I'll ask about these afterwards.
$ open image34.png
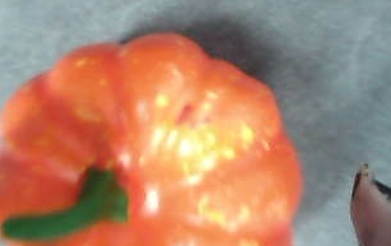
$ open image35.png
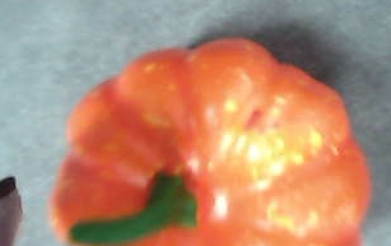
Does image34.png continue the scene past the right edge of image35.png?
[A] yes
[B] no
A
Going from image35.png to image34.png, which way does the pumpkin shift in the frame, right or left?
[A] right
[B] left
B
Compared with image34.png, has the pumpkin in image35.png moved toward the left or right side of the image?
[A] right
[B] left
A
